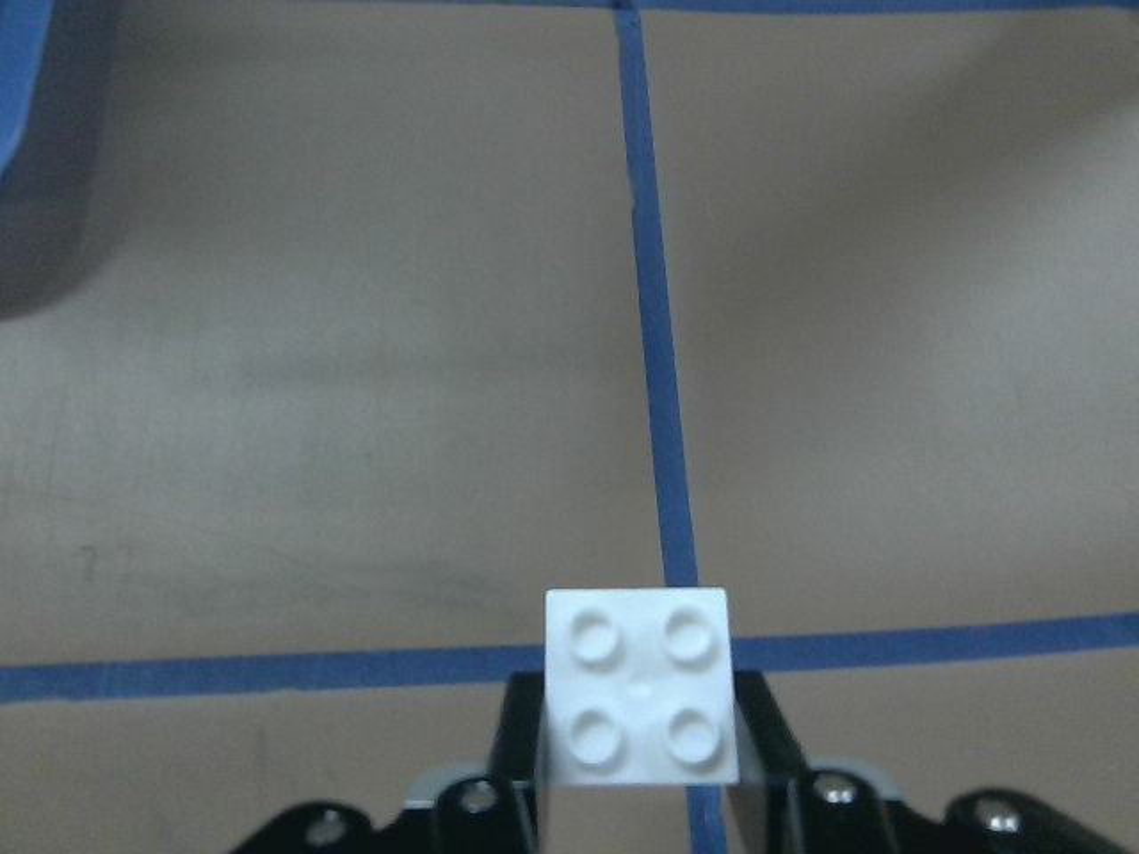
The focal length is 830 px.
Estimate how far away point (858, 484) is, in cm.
26.0
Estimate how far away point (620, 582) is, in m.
0.25
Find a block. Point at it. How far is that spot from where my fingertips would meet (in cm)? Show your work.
Where the fingertips would meet: at (634, 725), depth ≈ 16.0 cm
Block: at (638, 659), depth ≈ 14.0 cm
Ahead = object depth - fingertip depth = 14.0 - 16.0 = -2.0 cm
Right of the fingertips ≈ -0.1 cm
Down from the fingertips ≈ -1.8 cm
Distance = √(ahead² + right² + down²) = √((-2.0)² + (-0.1)² + (-1.8)²) = 2.7 cm
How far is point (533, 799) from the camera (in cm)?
11.9
